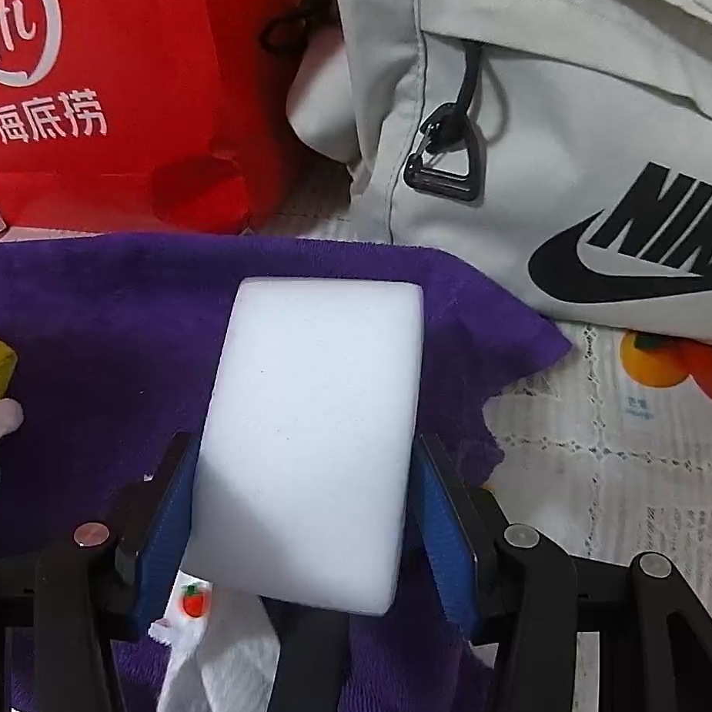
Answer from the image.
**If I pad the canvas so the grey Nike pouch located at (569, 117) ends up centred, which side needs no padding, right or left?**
left

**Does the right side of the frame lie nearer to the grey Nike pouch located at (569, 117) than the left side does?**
yes

